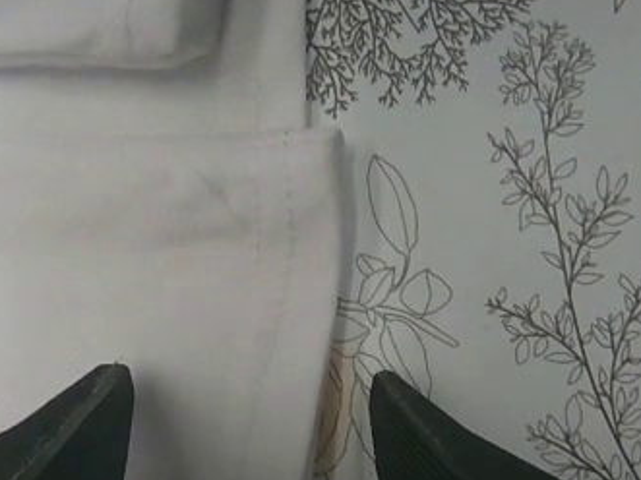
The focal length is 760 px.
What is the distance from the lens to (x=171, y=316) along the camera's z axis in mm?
156

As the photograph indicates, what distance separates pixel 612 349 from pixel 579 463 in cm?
2.3

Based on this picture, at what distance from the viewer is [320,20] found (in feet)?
0.52

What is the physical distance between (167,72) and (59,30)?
26 millimetres

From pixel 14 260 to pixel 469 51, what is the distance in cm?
10.4

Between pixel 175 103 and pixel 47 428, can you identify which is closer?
pixel 47 428

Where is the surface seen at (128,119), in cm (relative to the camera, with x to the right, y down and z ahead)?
(-4.1, -2.6, 16.0)

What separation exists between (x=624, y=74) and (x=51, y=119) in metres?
0.12

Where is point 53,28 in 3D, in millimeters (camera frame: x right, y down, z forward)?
(-58, -46, 163)

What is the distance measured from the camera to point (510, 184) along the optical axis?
0.15 m

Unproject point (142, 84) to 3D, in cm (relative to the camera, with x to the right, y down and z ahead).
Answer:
(-3.8, -3.3, 16.1)

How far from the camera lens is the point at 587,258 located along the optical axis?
0.500 ft

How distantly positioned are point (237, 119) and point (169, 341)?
48 millimetres

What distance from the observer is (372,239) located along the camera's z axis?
15.5cm

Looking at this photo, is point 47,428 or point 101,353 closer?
point 47,428

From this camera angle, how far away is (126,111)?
0.16 meters

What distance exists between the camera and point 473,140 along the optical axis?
15.6 cm

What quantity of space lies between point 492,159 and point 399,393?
0.05m

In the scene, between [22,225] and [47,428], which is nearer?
[47,428]

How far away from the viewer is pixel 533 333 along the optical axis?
0.15 m

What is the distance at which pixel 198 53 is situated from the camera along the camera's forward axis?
0.16 meters
